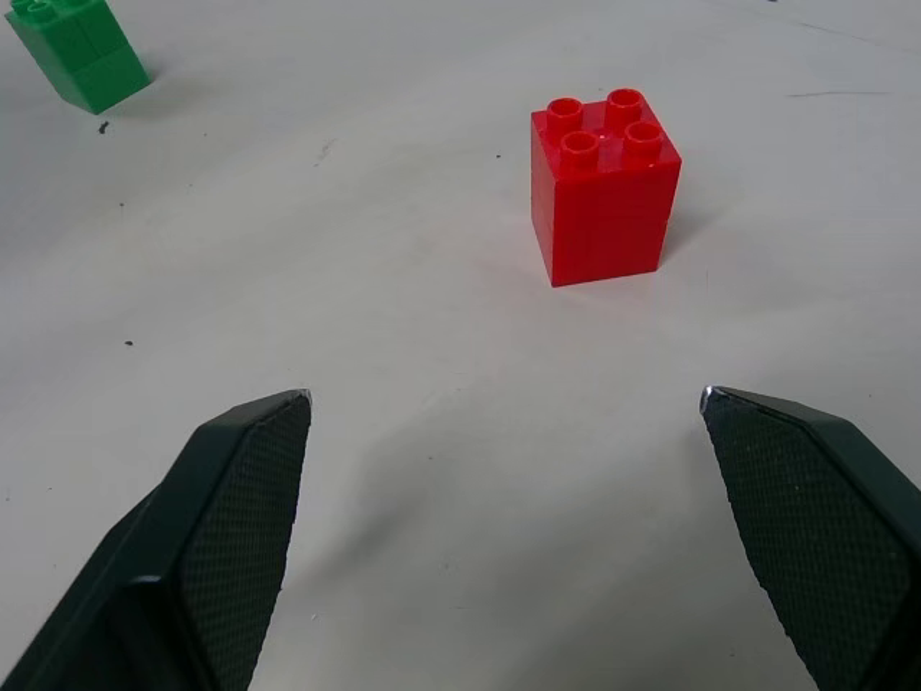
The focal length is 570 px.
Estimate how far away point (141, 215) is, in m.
0.202
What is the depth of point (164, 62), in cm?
27.6
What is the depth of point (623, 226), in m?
0.145
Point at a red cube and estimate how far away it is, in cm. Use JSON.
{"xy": [605, 186], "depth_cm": 13.6}
